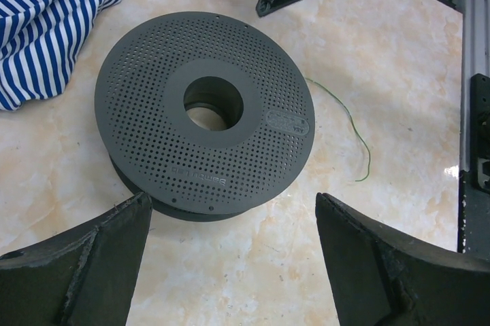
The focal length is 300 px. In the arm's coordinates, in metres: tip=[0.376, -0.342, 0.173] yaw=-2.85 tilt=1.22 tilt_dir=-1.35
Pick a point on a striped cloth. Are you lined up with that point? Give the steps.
Striped cloth: at (12, 40)
Going straight down, the gripper lands at: (204, 233)
Gap right in the picture ~ -0.197 m
Gap up in the picture ~ 0.175 m
Picture right, in the arm's axes = (cos(yaw), sin(yaw)) = (cos(-2.85), sin(-2.85)) = (-0.958, -0.287)
Picture up, in the arm's axes = (-sin(yaw), cos(yaw)) = (0.287, -0.958)
Move = gap right * picture right + gap up * picture up = -0.197 * (-0.958, -0.287) + 0.175 * (0.287, -0.958) = (0.239, -0.111) m
Goal = tip + move = (0.376, -0.342) + (0.239, -0.111) = (0.615, -0.453) m
Length of the move = sqrt(0.239**2 + (-0.111)**2) = 0.264 m
Lined up (within 0.02 m)? 0.264 >= 0.02, so no
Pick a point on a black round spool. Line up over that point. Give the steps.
Black round spool: at (192, 60)
Going straight down, the gripper lands at: (204, 233)
Gap right in the picture ~ -0.022 m
Gap up in the picture ~ 0.148 m
Picture right, in the arm's axes = (cos(yaw), sin(yaw)) = (cos(-2.85), sin(-2.85)) = (-0.958, -0.287)
Picture up, in the arm's axes = (-sin(yaw), cos(yaw)) = (0.287, -0.958)
Move = gap right * picture right + gap up * picture up = -0.022 * (-0.958, -0.287) + 0.148 * (0.287, -0.958) = (0.064, -0.135) m
Goal = tip + move = (0.376, -0.342) + (0.064, -0.135) = (0.440, -0.477) m
Length of the move = sqrt(0.064**2 + (-0.135)**2) = 0.149 m
Lined up already (within 0.02 m)? 0.149 >= 0.02, so no
